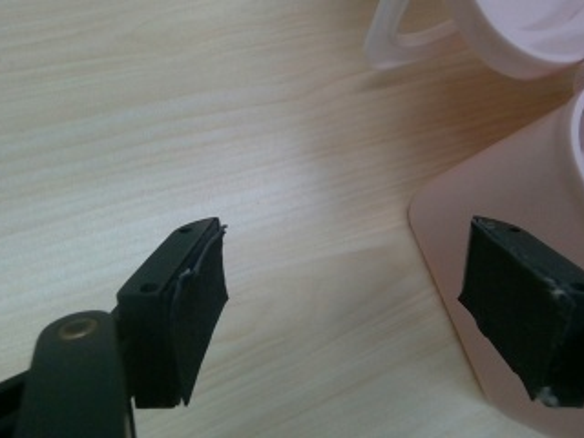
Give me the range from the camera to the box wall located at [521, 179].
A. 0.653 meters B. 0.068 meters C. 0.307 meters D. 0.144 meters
D.
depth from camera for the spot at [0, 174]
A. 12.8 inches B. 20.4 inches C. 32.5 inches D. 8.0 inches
D.
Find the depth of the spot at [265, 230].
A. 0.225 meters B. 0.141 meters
A.
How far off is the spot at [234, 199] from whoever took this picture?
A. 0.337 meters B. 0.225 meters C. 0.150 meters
B.
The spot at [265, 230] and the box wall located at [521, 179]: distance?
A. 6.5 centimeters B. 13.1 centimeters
B.
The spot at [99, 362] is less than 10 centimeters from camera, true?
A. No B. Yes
B.
